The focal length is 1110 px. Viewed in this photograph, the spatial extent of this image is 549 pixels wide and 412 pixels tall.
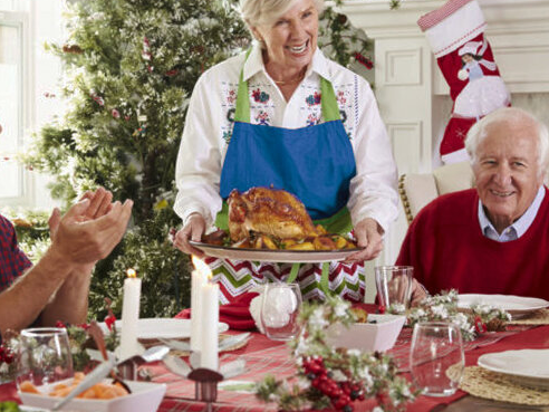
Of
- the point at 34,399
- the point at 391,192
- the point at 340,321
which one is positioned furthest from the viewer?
the point at 391,192

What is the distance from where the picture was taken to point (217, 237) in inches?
97.0

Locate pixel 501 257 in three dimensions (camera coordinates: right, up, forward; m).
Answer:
(0.58, -0.13, 2.86)

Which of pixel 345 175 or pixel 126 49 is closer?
pixel 345 175

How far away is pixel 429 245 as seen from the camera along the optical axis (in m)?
2.96

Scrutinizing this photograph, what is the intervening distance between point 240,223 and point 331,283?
1.51 feet

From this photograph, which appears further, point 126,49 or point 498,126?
point 126,49

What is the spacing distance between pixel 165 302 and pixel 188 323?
2402 mm

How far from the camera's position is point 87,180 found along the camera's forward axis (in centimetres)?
453

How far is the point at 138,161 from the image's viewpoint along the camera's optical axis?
458cm

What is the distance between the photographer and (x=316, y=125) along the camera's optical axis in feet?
9.68

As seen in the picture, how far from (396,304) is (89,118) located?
2.63 m

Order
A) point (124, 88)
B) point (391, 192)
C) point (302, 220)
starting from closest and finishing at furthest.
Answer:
point (302, 220) < point (391, 192) < point (124, 88)

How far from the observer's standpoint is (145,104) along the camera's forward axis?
440 cm

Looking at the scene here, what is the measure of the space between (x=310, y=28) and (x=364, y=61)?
188 centimetres

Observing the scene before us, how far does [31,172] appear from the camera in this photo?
5.08m

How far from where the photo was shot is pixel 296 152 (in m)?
2.92

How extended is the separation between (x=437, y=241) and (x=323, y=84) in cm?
52

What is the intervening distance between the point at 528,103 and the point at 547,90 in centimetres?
11

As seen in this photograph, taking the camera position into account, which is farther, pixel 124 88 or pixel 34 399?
pixel 124 88

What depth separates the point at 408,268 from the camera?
211cm

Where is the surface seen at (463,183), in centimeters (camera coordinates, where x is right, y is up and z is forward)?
(59, 7, 352)

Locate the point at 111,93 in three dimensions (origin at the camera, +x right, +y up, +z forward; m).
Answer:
(-0.65, 0.45, 4.40)
